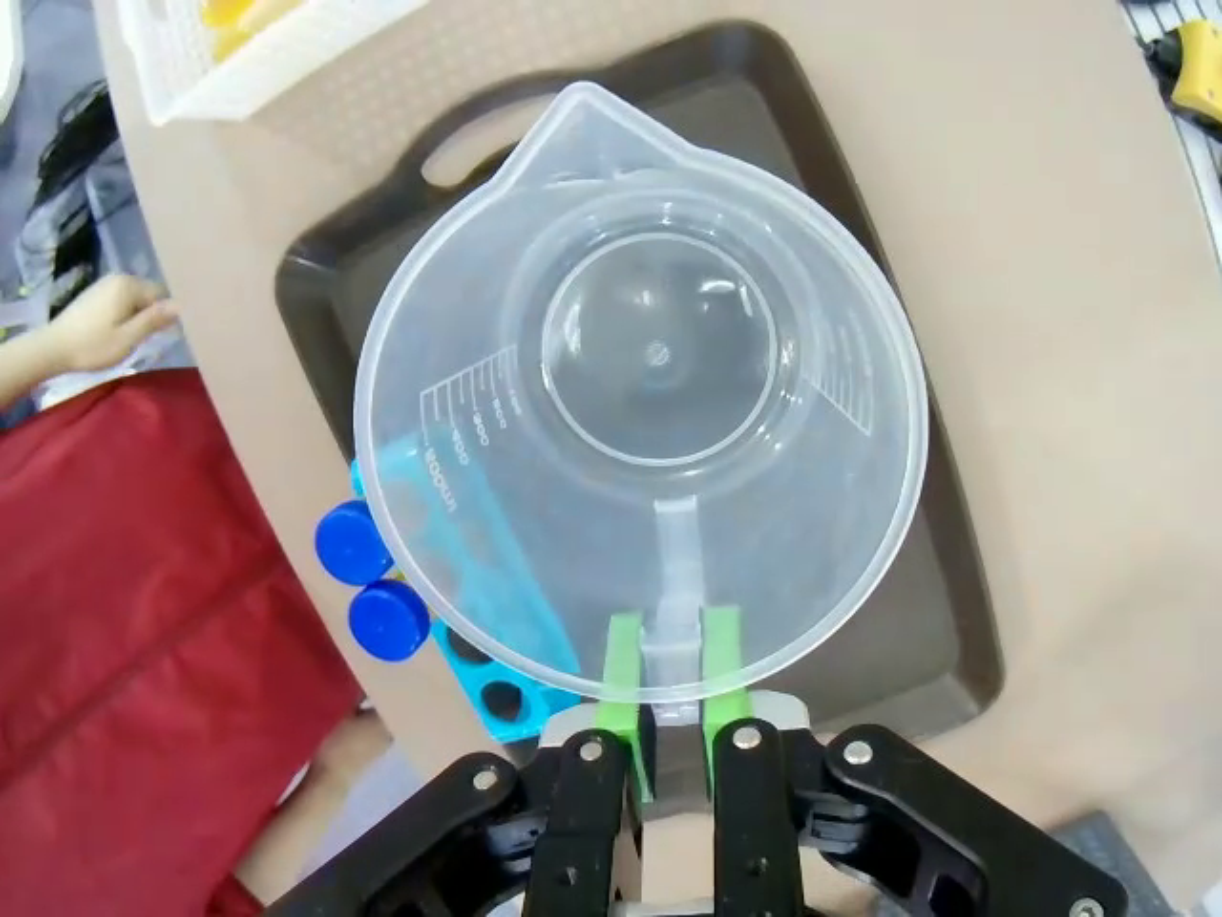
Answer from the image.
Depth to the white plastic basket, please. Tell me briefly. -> The distance from the camera to the white plastic basket is 0.275 metres.
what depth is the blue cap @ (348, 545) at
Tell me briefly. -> Measured from the camera, the blue cap @ (348, 545) is 0.263 metres away.
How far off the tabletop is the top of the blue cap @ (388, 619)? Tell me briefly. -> The top of the blue cap @ (388, 619) is 0.118 metres above the tabletop.
